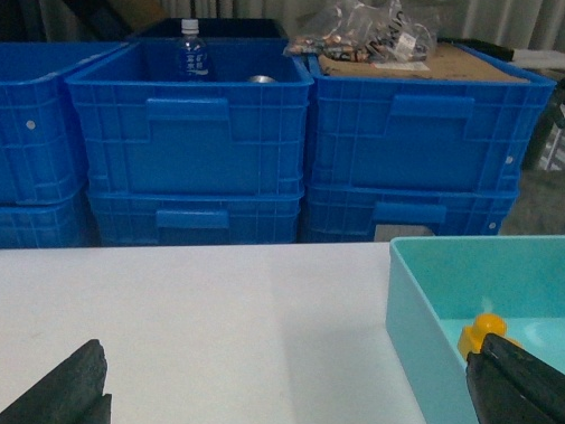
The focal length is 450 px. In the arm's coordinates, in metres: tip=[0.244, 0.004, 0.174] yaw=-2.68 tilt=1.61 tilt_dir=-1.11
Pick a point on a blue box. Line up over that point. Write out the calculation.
Blue box: pixel (422, 333)
Spot straight below the gripper: below the image
Gap right in the image ≈ 0.129 m
Gap up in the image ≈ 0.208 m
Image right, in the arm's axes = (cos(yaw), sin(yaw)) = (cos(-2.68), sin(-2.68)) = (-0.895, -0.445)
Image up, in the arm's axes = (-sin(yaw), cos(yaw)) = (0.445, -0.895)
Move = gap right · image right + gap up · image up = 0.129 · (-0.895, -0.445) + 0.208 · (0.445, -0.895) = (-0.023, -0.244) m
New position = tip + move = (0.244, 0.004) + (-0.023, -0.244) = (0.221, -0.240) m
Length of the move = √((-0.023)² + (-0.244)²) = 0.245 m
Lined up already (within 0.02 m)? 0.245 ≥ 0.02, so no
